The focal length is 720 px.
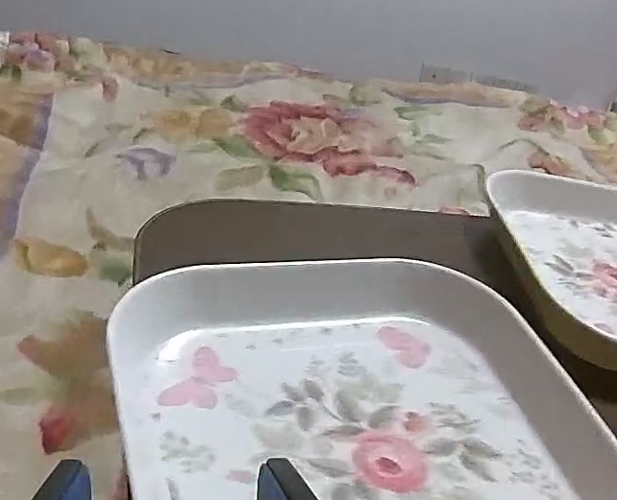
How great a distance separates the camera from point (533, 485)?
0.214 meters

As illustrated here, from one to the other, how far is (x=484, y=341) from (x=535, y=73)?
2.196 m

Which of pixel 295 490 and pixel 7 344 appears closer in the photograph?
pixel 295 490

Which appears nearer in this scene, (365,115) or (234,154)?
(234,154)

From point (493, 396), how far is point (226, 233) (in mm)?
138

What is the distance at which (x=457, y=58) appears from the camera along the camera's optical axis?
86.09 inches

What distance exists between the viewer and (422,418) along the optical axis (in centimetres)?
22.8

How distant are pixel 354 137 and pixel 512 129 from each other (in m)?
0.378

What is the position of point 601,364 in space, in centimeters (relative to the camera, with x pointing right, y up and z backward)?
(12.4, -4.5, -28.1)

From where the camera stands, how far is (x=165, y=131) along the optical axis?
41.07 inches

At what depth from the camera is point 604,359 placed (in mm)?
280

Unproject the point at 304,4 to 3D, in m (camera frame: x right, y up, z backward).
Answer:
(0.006, 0.722, -2.022)

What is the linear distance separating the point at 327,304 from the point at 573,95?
7.615 feet

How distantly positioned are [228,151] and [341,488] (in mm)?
860

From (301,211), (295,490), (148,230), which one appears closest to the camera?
(295,490)

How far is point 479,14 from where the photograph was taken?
2.122m

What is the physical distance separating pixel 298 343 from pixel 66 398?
366mm

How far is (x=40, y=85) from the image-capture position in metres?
1.059

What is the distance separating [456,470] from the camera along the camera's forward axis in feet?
0.698

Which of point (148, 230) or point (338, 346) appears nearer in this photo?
point (338, 346)

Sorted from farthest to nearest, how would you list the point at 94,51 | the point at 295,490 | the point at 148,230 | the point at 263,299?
1. the point at 94,51
2. the point at 148,230
3. the point at 263,299
4. the point at 295,490

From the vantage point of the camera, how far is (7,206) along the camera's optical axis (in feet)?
2.480

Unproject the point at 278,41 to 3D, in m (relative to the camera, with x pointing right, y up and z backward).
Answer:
(-0.076, 0.619, -2.067)
